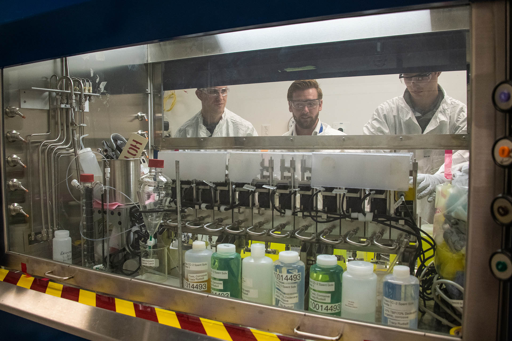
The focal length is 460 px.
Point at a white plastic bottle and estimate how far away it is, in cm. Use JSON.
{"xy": [400, 298], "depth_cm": 125.2}
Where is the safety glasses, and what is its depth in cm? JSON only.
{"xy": [305, 104], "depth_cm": 195.3}
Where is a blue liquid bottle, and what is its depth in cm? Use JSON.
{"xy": [288, 280], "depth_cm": 136.1}
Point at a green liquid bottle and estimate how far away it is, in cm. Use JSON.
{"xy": [326, 285], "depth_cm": 131.4}
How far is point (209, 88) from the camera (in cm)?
214.8
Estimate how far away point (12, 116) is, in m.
1.844
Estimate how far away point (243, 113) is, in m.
2.086
